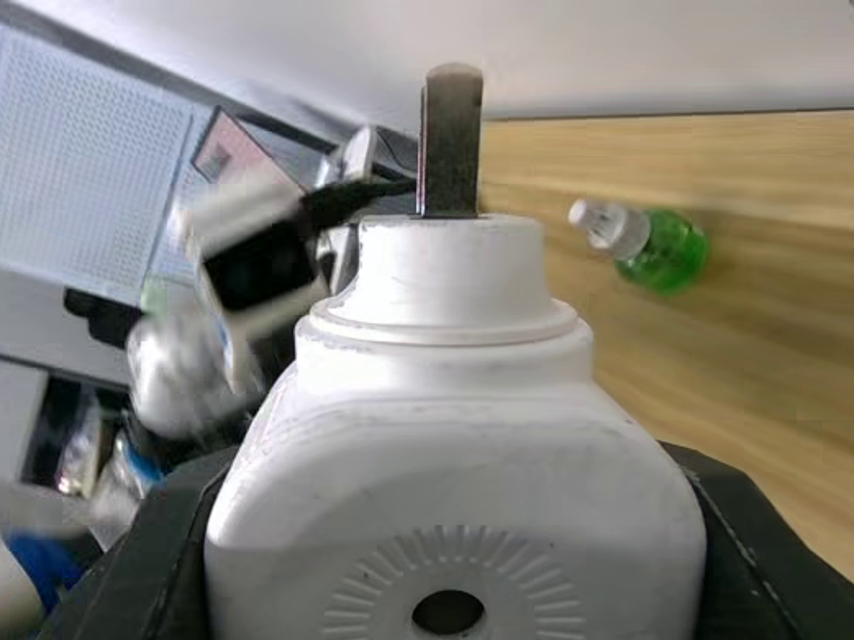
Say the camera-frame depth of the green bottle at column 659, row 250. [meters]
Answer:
0.349 m.
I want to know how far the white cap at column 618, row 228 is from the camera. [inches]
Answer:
13.4 in.
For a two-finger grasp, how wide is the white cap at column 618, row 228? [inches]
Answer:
1.0 in.
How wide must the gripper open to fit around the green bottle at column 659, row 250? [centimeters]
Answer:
3.7 cm.
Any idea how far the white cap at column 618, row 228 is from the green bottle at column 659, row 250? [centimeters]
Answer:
2.9 cm.
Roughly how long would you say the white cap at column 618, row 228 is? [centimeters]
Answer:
4.5 cm.
